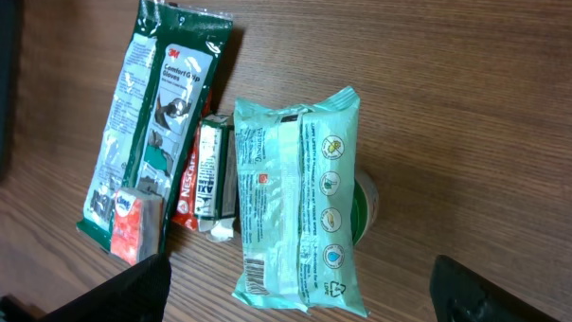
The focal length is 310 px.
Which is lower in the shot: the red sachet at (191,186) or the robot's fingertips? the robot's fingertips
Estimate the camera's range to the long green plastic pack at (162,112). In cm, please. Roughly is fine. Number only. 33
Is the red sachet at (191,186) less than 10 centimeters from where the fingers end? no
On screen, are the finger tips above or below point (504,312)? above
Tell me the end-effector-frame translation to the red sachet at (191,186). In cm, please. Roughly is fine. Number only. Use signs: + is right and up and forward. (-11, -9, 20)
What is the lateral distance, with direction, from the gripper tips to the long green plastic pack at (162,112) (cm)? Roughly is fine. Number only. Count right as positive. -15
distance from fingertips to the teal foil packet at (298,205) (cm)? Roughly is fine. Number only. 7
